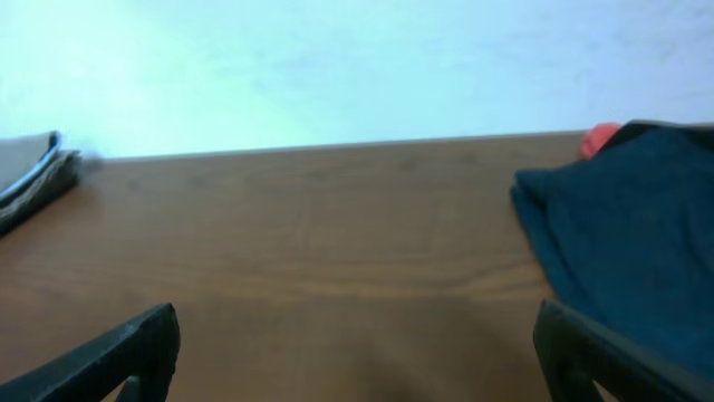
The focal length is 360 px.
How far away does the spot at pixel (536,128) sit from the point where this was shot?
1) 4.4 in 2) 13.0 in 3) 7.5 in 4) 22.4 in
4)
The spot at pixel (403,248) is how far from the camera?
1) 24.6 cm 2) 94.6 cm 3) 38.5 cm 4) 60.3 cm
3)
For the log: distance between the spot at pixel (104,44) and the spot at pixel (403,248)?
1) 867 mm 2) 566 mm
2)
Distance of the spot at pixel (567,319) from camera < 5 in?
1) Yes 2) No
1)
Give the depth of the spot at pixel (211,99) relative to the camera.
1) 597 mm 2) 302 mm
1)
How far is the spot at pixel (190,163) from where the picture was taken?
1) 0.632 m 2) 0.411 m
1)
